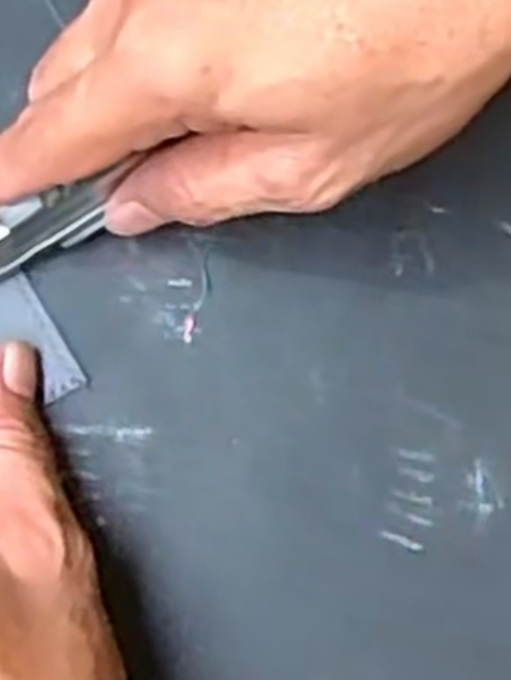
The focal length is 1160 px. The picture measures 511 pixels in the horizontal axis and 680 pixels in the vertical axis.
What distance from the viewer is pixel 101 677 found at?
10.27 inches

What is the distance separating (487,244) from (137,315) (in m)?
0.103

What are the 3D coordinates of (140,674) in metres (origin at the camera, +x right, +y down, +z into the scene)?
(-0.030, 0.086, 0.306)

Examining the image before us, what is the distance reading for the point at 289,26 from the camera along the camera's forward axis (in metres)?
0.243

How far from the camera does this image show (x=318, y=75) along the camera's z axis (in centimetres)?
24.5

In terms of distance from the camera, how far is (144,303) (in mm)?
326

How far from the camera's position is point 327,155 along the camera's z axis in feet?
0.858

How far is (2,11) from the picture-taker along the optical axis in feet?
1.099

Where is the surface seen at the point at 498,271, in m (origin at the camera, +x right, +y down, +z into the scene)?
(0.069, -0.020, 0.339)

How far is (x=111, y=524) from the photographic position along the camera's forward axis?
1.031 feet

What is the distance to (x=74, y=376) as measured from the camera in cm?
31.9

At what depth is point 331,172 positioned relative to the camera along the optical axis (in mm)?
267

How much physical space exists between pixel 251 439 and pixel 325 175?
8.7cm

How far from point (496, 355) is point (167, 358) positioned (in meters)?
0.092

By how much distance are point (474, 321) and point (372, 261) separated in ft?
0.108

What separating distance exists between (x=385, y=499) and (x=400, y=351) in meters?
0.041

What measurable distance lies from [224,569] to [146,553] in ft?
0.069

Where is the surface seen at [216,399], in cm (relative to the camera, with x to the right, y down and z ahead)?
(-1.1, 1.6, 32.4)
